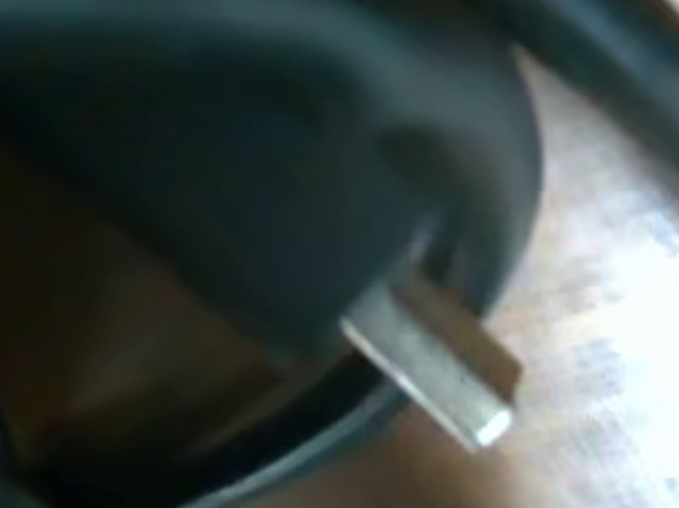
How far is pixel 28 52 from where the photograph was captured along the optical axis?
5.9cm

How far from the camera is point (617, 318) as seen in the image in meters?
0.087

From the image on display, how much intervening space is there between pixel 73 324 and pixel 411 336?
0.029m

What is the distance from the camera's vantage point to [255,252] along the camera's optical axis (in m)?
0.075

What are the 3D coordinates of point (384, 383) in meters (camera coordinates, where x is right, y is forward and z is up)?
(0.003, 0.082, -0.011)

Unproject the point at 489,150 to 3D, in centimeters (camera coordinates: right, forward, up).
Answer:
(1.0, 7.4, 0.7)

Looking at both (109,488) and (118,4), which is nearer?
(118,4)

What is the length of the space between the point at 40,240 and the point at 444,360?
0.034m

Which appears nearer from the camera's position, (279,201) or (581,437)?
(279,201)

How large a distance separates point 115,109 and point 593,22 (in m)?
0.033

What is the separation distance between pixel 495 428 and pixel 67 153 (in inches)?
1.55

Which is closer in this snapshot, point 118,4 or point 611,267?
point 118,4

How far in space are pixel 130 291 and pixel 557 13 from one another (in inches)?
1.52

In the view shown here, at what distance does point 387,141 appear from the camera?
7.3 centimetres

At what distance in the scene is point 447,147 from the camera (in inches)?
2.88

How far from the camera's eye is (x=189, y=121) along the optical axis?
0.231ft

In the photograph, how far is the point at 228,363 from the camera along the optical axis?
8.4 centimetres

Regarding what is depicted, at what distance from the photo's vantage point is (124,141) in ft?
0.235

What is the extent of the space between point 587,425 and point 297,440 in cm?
2.7

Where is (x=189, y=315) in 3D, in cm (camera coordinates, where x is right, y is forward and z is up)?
(-1.3, 8.2, -0.5)

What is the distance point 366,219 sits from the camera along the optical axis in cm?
7.5
